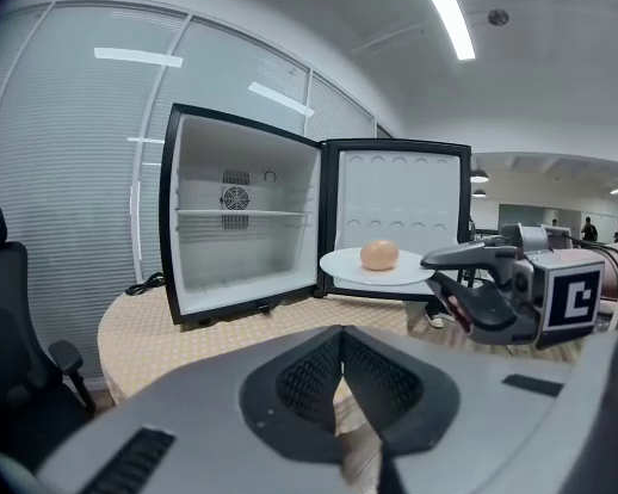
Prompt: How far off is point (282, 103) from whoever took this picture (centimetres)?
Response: 117.6 centimeters

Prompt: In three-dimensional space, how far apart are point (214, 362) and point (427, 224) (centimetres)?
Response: 51.1 centimeters

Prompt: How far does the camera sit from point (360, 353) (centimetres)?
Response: 8.6 centimeters

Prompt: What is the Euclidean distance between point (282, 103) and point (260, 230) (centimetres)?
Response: 117.7 centimeters

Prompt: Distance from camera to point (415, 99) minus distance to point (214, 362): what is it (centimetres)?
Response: 220.7 centimeters

